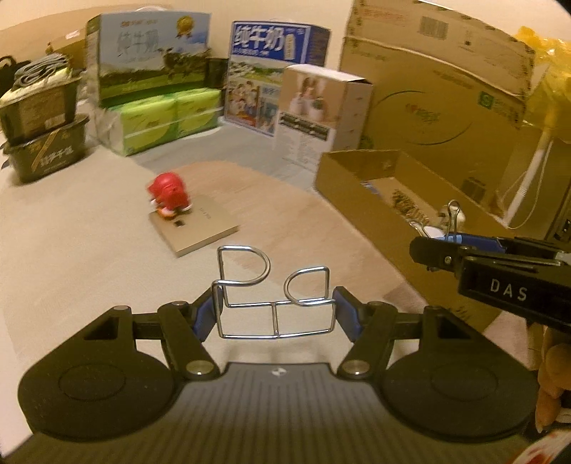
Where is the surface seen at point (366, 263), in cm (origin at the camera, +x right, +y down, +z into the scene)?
(10.8, 4.7, 31.1)

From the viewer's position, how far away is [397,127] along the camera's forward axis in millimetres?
473

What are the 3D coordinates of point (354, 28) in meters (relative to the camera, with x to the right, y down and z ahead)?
(0.158, -0.405, 0.420)

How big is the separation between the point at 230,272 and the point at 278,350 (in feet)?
0.32

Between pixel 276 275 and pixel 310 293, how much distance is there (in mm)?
41

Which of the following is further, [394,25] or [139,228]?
[394,25]

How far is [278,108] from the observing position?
473mm

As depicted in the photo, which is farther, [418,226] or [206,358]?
[418,226]

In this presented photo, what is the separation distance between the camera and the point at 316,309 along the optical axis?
9.83 inches

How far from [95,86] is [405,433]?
0.61 meters

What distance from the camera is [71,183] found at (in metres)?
0.36

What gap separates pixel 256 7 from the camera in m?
1.06

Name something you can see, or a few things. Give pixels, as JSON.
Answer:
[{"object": "wire holder", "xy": [274, 321]}]

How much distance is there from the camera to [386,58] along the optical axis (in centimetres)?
41.6

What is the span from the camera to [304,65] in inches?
17.47

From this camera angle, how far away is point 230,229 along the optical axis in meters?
0.32

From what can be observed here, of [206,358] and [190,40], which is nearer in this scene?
[206,358]

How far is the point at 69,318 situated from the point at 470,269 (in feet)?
1.03
